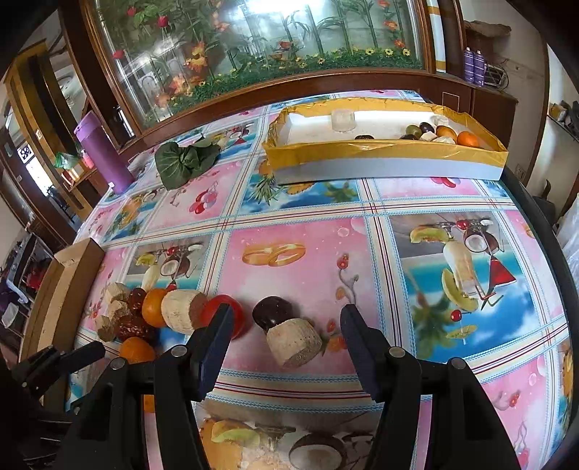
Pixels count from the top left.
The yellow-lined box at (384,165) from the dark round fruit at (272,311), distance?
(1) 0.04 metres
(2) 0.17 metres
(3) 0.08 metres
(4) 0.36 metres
2
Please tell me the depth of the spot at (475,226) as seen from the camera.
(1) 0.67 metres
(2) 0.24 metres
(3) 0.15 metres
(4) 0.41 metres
3
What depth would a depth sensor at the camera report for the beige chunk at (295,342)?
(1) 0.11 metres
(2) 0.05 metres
1
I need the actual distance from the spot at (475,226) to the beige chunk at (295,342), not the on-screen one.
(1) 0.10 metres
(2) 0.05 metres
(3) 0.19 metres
3
